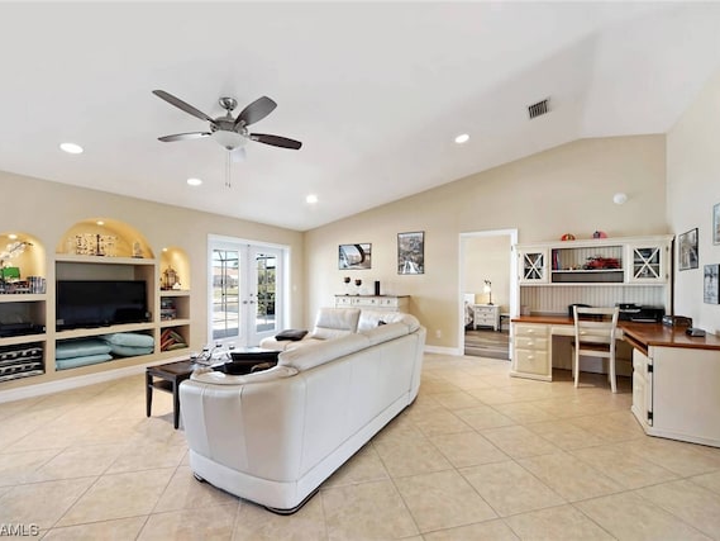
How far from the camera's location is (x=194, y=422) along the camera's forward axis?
2056mm

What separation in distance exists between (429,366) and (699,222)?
3.49m

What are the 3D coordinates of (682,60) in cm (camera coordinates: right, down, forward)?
(291, -189, 310)

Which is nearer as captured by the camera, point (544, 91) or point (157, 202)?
point (544, 91)

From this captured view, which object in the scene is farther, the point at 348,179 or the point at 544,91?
the point at 348,179

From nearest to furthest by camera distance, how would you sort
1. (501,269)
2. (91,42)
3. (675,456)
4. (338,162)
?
(91,42)
(675,456)
(338,162)
(501,269)

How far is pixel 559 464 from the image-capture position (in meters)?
2.45

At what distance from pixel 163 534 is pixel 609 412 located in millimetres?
3856

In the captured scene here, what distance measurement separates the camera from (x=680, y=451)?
104 inches

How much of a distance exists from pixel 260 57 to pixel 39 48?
134cm

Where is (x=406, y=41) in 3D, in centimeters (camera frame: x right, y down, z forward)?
(34, -167, 251)

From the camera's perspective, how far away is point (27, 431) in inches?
115

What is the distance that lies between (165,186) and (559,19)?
14.8 feet

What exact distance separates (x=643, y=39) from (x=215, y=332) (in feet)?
21.2

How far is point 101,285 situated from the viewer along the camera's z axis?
14.8 feet

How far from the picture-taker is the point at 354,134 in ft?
12.3

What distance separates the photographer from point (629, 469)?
2392 millimetres

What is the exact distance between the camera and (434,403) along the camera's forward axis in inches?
143

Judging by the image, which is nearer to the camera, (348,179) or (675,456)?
(675,456)

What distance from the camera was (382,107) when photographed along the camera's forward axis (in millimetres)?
3290

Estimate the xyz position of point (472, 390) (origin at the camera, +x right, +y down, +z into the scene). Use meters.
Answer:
(1.32, 1.41, 4.04)

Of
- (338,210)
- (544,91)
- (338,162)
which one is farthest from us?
(338,210)

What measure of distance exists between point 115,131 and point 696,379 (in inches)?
212
